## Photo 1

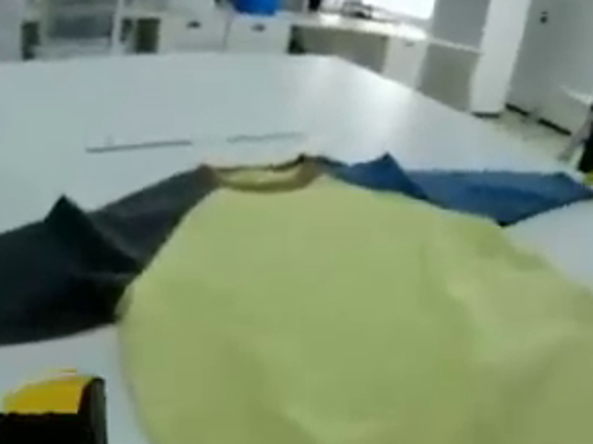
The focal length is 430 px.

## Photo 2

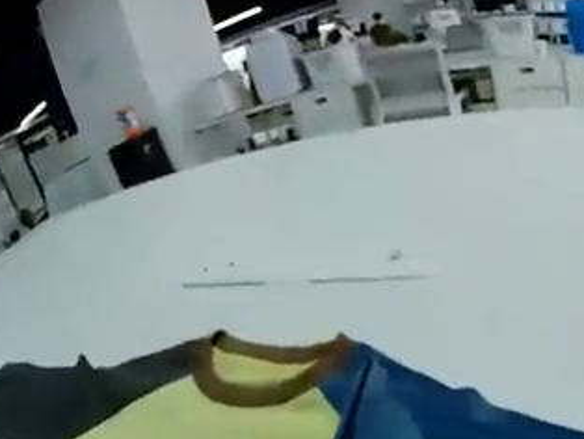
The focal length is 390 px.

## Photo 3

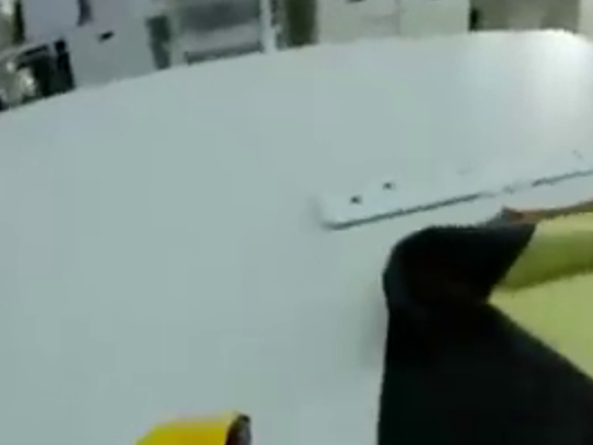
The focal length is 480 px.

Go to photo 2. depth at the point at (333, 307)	32.9cm
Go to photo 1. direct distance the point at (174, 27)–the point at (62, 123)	185.3cm
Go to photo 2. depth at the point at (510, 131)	61.6cm
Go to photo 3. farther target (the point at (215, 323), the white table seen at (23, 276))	The white table seen at (23, 276)
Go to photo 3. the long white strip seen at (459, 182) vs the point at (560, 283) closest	The point at (560, 283)
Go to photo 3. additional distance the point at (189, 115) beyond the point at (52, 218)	18.0cm
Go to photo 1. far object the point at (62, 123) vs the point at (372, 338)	The point at (62, 123)
